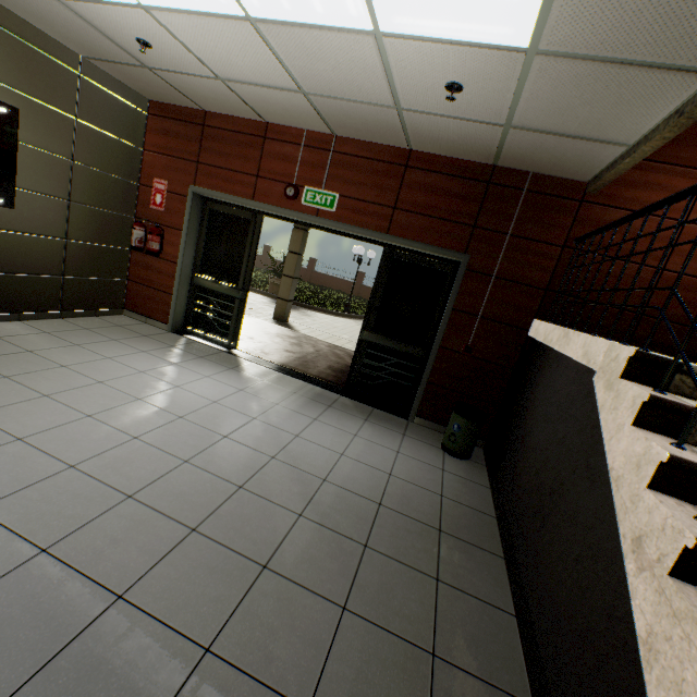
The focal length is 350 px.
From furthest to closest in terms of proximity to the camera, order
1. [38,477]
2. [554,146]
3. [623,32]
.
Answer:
[554,146] → [38,477] → [623,32]

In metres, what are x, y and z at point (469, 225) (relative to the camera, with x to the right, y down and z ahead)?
(1.46, -1.47, 4.19)

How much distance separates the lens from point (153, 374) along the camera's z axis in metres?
4.03

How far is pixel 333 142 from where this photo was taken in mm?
4492

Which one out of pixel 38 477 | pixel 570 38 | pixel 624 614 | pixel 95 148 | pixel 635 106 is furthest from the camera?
pixel 95 148

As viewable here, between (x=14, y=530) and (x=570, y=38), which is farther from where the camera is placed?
(x=570, y=38)

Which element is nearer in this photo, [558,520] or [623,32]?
[623,32]

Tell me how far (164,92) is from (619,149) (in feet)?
17.3

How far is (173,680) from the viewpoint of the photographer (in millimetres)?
1417

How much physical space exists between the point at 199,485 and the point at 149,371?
2.11 m

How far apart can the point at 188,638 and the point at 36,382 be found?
289cm

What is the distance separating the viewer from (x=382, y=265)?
15.7 feet

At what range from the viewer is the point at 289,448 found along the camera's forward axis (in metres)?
3.30

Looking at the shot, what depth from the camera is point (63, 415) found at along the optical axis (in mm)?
2865

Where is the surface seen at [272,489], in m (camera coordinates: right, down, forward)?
(-0.58, 1.09, 2.68)

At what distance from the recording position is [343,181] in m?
4.53

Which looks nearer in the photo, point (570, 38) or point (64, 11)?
point (570, 38)

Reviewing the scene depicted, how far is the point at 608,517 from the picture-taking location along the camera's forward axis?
5.82 ft

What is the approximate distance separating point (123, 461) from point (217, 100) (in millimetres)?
4364

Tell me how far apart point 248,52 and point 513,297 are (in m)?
3.65

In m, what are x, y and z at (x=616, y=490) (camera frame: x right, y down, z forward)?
(1.24, 0.66, 1.61)

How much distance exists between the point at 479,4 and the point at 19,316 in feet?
18.7

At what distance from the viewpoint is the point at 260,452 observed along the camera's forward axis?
3.11 meters
